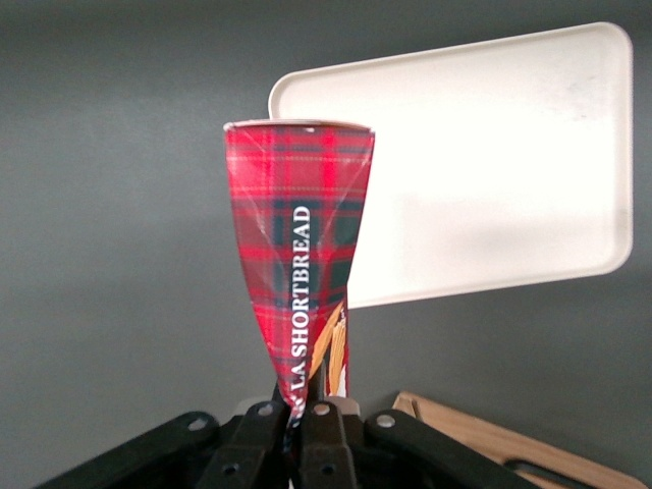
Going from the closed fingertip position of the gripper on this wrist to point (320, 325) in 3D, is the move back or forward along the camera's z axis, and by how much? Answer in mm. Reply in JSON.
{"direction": "back", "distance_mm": 46}

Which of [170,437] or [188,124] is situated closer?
[170,437]

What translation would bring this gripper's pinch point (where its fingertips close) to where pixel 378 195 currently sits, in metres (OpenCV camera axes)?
(0.067, -0.113, 0.278)

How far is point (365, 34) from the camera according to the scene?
1.353 ft

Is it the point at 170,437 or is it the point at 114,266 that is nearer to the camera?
the point at 170,437

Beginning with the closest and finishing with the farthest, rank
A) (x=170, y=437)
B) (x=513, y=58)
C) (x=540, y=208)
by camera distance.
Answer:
(x=170, y=437) < (x=513, y=58) < (x=540, y=208)

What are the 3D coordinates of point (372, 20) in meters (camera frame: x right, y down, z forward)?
(0.045, -0.239, 0.409)

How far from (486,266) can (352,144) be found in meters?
0.391

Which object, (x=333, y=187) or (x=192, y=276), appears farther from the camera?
(x=192, y=276)

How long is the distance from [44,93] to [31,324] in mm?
278

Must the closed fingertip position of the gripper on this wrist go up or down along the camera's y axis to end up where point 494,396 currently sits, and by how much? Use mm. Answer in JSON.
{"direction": "down", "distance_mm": 130}

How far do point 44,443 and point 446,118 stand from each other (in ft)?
2.139

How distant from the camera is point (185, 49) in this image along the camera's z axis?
421 millimetres

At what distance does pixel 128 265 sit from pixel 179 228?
0.079m

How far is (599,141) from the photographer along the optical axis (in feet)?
1.390

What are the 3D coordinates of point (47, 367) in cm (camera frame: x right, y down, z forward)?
(-36.0, 15.0, 50.1)

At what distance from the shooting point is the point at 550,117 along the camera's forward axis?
0.421 metres

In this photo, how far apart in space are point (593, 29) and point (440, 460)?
482 mm

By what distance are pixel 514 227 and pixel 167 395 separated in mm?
471

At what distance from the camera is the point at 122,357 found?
19.48 inches

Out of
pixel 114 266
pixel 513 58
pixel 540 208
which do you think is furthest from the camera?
pixel 114 266

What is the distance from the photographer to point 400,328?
0.474 metres

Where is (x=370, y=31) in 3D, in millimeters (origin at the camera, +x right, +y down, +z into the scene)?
(43, -229, 411)

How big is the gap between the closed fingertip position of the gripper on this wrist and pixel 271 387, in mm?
359

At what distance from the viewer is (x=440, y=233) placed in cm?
44.8

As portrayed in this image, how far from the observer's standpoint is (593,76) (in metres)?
0.412

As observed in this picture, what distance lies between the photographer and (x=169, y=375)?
498 mm
